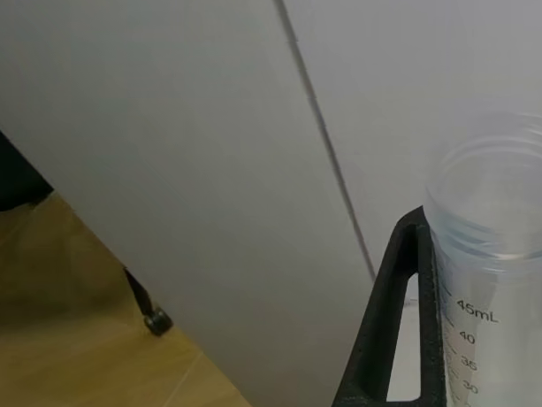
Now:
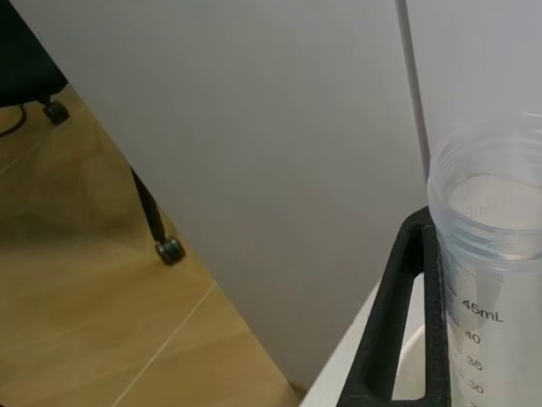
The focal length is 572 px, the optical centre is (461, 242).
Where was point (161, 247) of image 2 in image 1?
[149, 320]
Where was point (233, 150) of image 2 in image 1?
[225, 274]
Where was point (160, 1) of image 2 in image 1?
[166, 187]
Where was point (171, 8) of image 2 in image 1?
[174, 191]
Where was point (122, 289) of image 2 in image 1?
[116, 361]
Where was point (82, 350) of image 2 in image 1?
out of view
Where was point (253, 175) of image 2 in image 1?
[241, 290]
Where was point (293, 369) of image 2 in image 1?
out of view
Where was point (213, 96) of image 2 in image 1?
[208, 241]
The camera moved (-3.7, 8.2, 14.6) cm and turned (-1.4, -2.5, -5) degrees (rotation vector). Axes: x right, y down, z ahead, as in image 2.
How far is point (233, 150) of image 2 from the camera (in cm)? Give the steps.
In image 1: (225, 274)
Lens distortion: small
Corrected for the turn = (225, 274) rotated by (1.4, 2.5, 5) degrees = (253, 240)
Shift in y = 240 − 150 = 90 px
Pixels from centre = 240 − 242 = -2 px
Depth = (focal length × move down − pixels from centre × move ahead) / shift = (572 × 8.2 − (-2) × 14.6) / 90 = (4690.4 − (-29.2)) / 90 = 4719.6 / 90 = 52.4 cm
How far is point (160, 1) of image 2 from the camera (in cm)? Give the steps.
In image 1: (166, 187)
Lens distortion: small
Corrected for the turn = (166, 187) rotated by (1.4, 2.5, 5) degrees = (202, 150)
Shift in y = 150 − 1 = 149 px
Pixels from centre = 150 − 242 = -92 px
Depth = (focal length × move down − pixels from centre × move ahead) / shift = (572 × 8.2 − (-92) × 14.6) / 149 = (4690.4 − (-1343.2)) / 149 = 6033.6 / 149 = 40.5 cm
